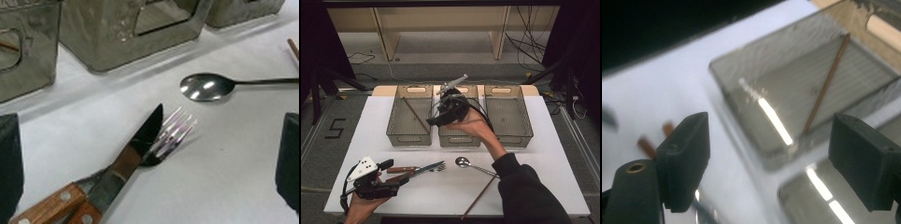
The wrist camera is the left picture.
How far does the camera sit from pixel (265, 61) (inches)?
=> The camera is 15.0 in from pixel (265, 61).
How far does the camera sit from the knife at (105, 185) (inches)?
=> The camera is 8.0 in from the knife at (105, 185).
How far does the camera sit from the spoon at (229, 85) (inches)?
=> The camera is 12.7 in from the spoon at (229, 85).
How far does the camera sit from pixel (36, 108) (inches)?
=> The camera is 9.7 in from pixel (36, 108).
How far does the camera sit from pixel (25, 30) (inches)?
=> The camera is 8.4 in from pixel (25, 30).
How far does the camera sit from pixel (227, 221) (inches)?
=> The camera is 8.6 in from pixel (227, 221).
